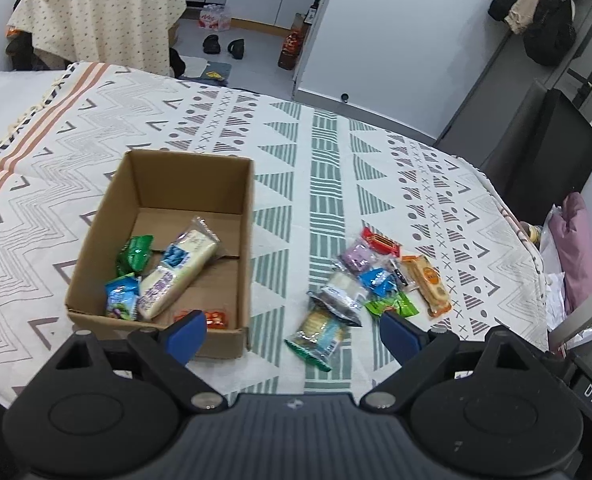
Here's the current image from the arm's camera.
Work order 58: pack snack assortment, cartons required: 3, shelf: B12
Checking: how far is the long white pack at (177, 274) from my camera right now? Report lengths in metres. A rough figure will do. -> The long white pack at (177, 274) sits about 0.28 metres away.
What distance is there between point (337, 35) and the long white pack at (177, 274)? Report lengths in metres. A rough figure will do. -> Approximately 1.41 metres.
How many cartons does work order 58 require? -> 3 cartons
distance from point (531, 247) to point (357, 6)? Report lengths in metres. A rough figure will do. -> It comes to 1.26 metres.
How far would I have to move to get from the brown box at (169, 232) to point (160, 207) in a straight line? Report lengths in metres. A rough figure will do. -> My estimate is 0.04 metres.
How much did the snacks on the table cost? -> The photo doesn't show any prices, so I can't tell.
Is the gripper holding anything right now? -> No, the gripper doesn't appear to be holding anything.
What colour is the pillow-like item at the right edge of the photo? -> Dusty purple or mauve
